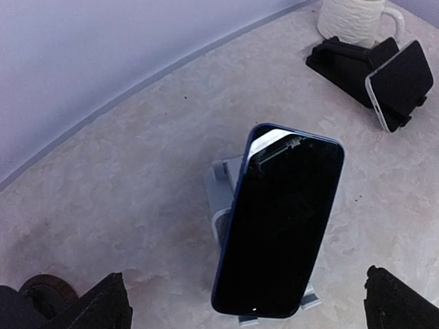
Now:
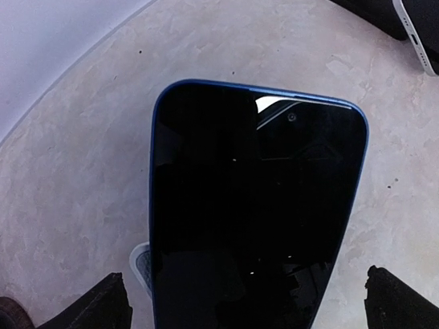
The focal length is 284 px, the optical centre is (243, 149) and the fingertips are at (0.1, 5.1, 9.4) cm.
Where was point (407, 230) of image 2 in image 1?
[368, 227]
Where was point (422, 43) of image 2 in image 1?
[382, 111]
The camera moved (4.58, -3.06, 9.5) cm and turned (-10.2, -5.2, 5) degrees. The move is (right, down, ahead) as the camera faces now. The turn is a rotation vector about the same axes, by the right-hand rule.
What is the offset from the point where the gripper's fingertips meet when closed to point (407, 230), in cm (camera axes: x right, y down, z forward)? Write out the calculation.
In image 1: (368, 227)
Lens distortion: large, but it mostly cancels out here
Without the rotation = (368, 227) rotated by (10.2, 5.2, -5) degrees = (400, 165)
Parallax in y = 165 − 230 = -65 px
Pixels from centre = 165 − 149 = 16 px
Depth = (focal length × move down − pixels from centre × move ahead) / parallax = (284 × (-3.06) − 16 × 9.5) / (-65) = (-869.04 − 152) / (-65) = -1021.04 / (-65) = 15.7 cm
Right of the camera ≈ 10.6 cm
Down from the camera ≈ 5.2 cm
Offset = (right, down, depth) − fingertips = (10.6, 5.2, 15.7) − (0.1, 5.1, 9.4) = (10.5, 0.1, 6.3) cm
Would the fingertips close on that exact spot? no
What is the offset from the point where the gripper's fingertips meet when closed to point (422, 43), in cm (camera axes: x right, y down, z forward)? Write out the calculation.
In image 1: (382, 111)
Lens distortion: too large to triangulate
Estimated depth ≈ 15.6 cm
Right of the camera ≈ 12.1 cm
Down from the camera ≈ -7.2 cm
Offset = (right, down, depth) − fingertips = (12.1, -7.2, 15.6) − (0.1, 5.1, 9.4) = (12.0, -12.3, 6.2) cm
Would the fingertips close on that exact spot? no
